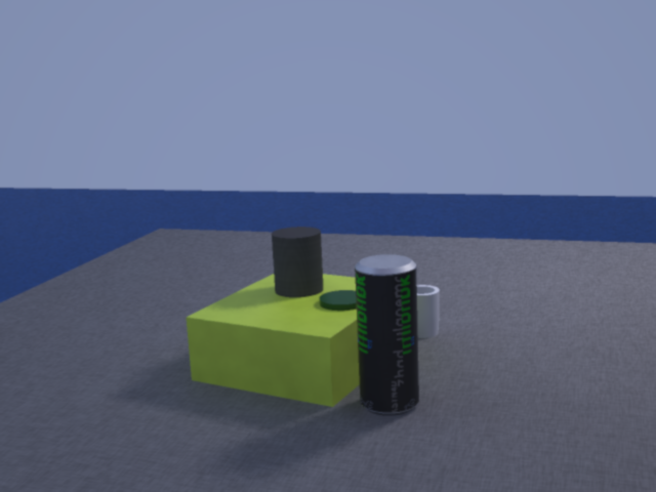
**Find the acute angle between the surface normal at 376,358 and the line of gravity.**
~90 degrees

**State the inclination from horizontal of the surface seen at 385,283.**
~90 degrees

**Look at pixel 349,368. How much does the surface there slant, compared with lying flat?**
~90 degrees

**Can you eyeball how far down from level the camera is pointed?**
~14 degrees

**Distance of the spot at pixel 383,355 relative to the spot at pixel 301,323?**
~3.9 inches

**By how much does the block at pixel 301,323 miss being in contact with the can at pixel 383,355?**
~0.7 inches

